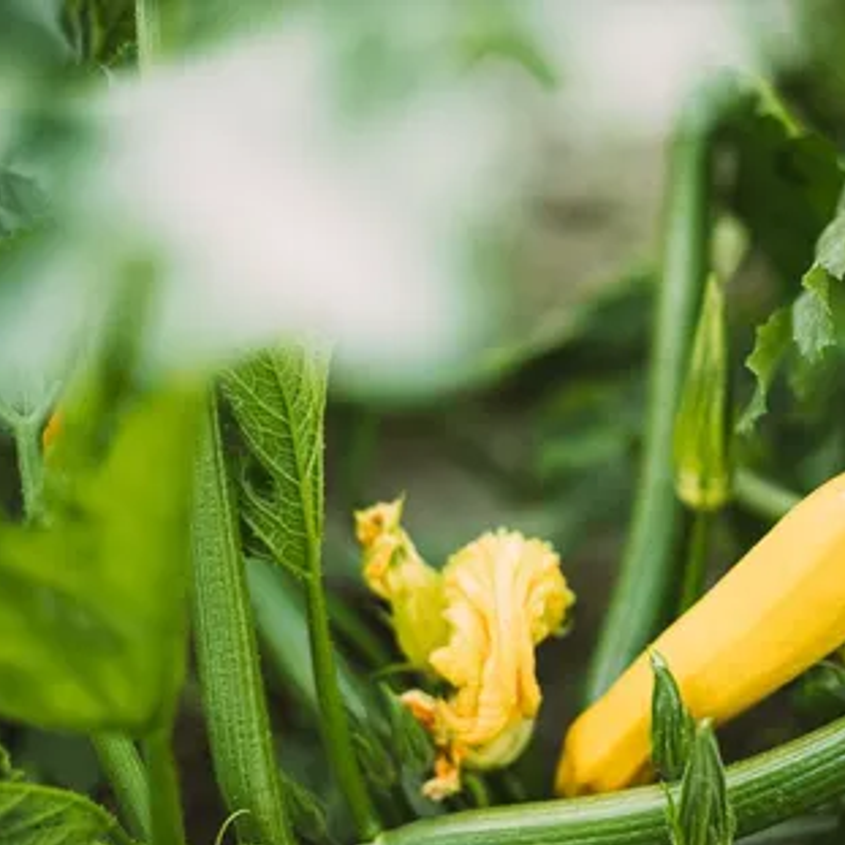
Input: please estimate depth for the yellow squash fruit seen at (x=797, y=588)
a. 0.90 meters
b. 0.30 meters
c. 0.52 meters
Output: a.
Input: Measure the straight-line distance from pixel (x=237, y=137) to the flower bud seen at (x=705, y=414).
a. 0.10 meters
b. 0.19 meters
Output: b.
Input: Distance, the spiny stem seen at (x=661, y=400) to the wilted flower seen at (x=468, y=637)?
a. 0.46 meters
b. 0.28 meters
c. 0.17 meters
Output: c.
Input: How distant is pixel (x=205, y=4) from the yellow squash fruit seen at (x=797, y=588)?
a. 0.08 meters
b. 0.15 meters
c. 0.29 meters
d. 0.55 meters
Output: c.
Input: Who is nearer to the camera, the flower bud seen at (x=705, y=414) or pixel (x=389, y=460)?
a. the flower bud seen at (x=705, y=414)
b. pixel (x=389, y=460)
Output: a.
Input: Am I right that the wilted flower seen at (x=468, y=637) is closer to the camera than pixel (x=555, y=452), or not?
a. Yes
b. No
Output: a.
